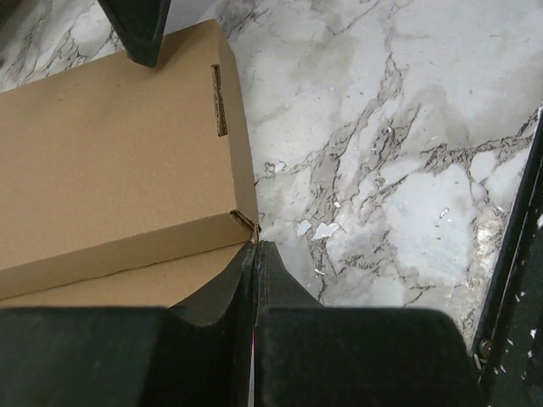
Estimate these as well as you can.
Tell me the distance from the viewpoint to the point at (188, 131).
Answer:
It's 6.5 in away.
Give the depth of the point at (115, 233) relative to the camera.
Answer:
Estimated at 5.9 in.
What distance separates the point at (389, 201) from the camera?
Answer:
6.3 in.
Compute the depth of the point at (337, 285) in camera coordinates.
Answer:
About 6.0 in from the camera.
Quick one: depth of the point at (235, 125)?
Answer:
About 6.9 in.
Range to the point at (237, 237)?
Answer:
It's 6.2 in away.
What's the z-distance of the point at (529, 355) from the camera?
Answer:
Depth: 4.9 in.
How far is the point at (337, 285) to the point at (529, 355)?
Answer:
I'd say 3.0 in.
